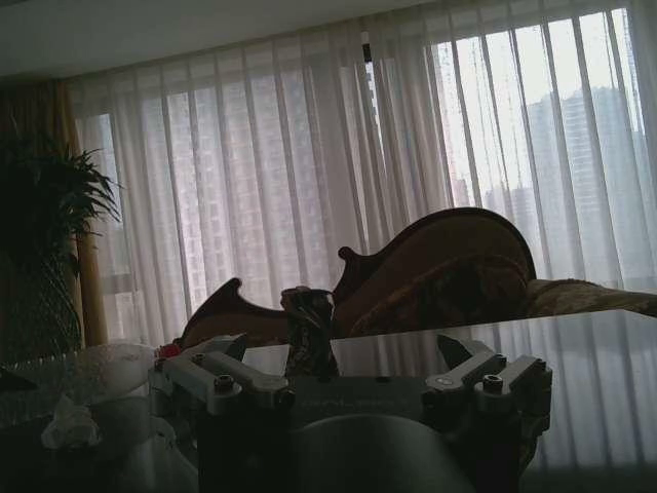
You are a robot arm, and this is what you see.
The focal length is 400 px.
> Could you tell me how far apart the surface at column 77, row 131 and the surface at column 62, row 73 really are? A rough figure will do.
approx 0.4m
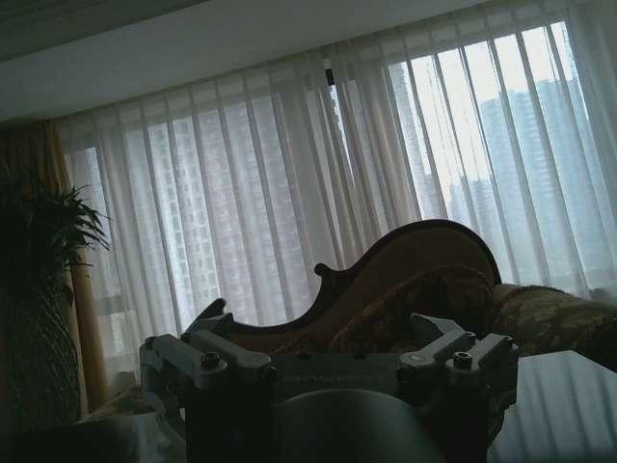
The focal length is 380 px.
> Could you tell me how far apart the surface at column 269, row 229 and the surface at column 490, row 167 really are? A rough figure will do.
approx 1.4m
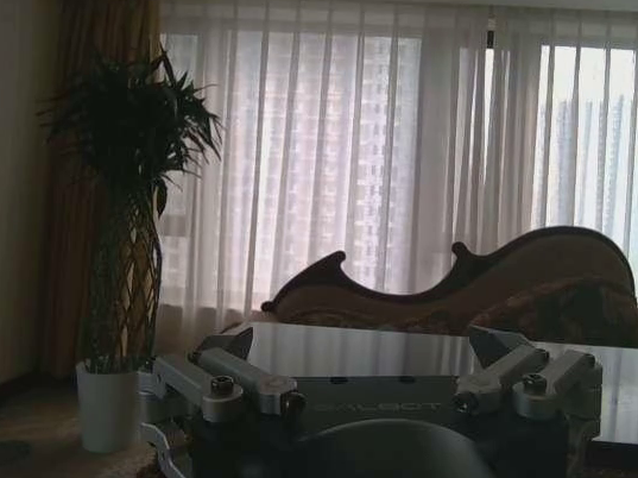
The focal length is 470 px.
> Could you tell me how far apart the surface at column 246, row 287 and the surface at column 490, row 299 really are? A rough figure will do.
approx 1.4m
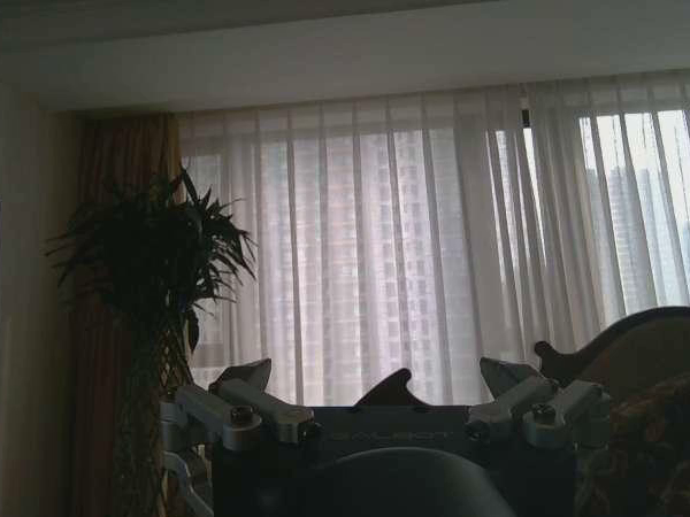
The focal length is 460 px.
> Could you tell me how far apart the surface at column 292, row 286 and the surface at column 48, row 118 really are? A rough figure will do.
approx 1.5m
